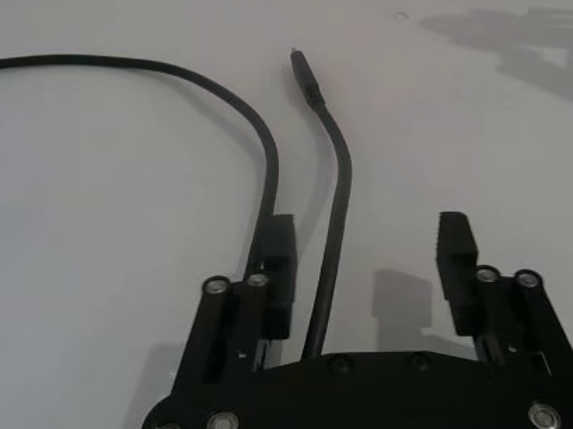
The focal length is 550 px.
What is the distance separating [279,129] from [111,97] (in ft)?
0.284

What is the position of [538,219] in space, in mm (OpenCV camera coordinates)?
(91, 2, 192)

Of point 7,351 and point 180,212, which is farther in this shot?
point 180,212

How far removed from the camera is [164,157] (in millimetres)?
234

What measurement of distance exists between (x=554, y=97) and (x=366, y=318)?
0.145 metres

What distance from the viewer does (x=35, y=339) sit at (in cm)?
18.0

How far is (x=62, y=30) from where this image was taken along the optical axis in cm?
31.7

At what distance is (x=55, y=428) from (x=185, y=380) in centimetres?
6.2

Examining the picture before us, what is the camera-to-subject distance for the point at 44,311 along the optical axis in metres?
0.187

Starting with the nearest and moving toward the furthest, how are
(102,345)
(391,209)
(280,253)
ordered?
(280,253) < (102,345) < (391,209)

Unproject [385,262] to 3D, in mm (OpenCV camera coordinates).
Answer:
(34, 16, 186)

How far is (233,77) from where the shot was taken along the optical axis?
0.886ft

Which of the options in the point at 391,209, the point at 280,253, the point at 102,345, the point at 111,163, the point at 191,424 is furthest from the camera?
the point at 111,163

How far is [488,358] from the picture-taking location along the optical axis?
0.132 m

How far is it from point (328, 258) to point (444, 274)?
44 mm

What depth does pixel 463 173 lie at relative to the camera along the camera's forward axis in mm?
212

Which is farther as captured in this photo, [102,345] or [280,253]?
[102,345]

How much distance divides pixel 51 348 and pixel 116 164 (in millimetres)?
83

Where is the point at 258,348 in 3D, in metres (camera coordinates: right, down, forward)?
(-0.006, 0.030, 0.129)

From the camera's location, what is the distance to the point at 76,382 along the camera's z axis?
0.168m

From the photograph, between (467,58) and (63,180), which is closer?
(63,180)

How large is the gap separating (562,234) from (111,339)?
0.154m

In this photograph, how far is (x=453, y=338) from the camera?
16.5cm
